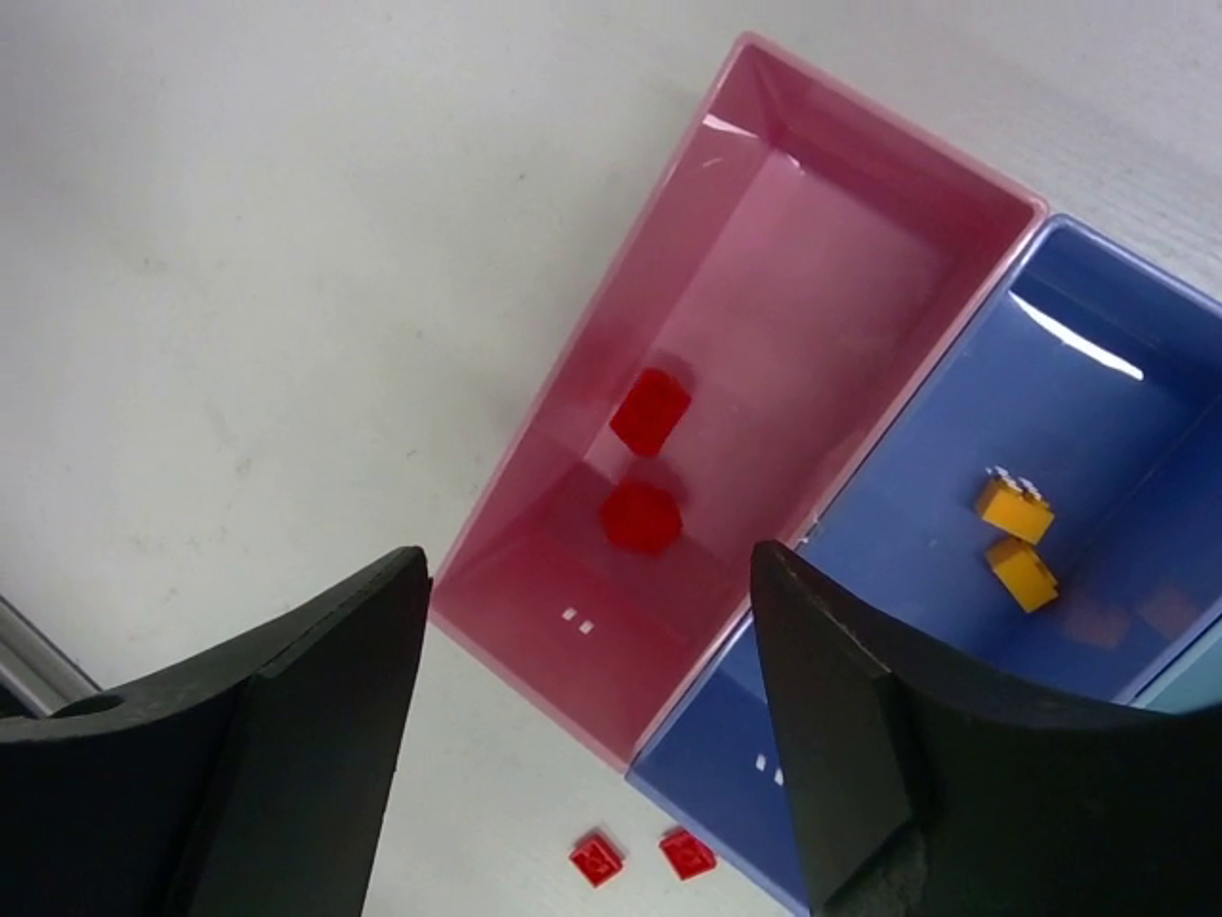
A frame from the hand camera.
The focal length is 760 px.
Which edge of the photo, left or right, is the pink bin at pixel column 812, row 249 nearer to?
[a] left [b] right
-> b
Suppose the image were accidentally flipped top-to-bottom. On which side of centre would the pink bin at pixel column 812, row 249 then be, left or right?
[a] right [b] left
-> a
